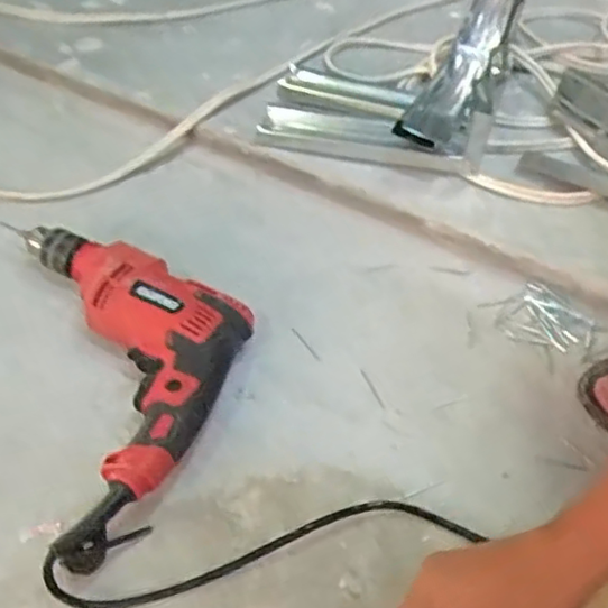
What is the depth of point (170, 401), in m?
0.576
